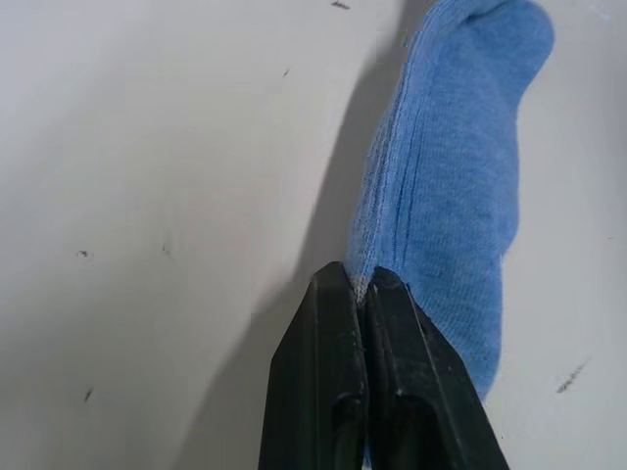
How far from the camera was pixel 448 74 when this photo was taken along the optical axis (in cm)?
13.1

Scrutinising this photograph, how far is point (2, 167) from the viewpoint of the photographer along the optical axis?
10.4cm

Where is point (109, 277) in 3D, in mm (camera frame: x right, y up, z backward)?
(-54, -12, -101)

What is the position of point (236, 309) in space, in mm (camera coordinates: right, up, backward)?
(-21, -21, -105)

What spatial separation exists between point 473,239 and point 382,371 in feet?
0.203

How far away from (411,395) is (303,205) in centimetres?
7.6

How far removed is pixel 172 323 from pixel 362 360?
58 mm

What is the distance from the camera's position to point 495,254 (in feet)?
0.372

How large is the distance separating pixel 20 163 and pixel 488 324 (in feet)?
0.448

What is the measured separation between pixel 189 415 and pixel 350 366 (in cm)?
5.3

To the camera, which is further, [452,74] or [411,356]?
[452,74]

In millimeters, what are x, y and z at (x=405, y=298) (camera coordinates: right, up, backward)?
(18, -12, -75)

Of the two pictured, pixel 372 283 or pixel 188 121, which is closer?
pixel 372 283

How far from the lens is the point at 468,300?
10.3cm

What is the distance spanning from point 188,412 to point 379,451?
5.1 cm

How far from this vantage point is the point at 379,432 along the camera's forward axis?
62mm

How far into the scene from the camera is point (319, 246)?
11.8 centimetres

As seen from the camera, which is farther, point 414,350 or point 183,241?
point 183,241

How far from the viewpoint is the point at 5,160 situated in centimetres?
10.5

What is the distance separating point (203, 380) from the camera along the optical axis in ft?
0.315

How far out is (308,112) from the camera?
13.9 cm
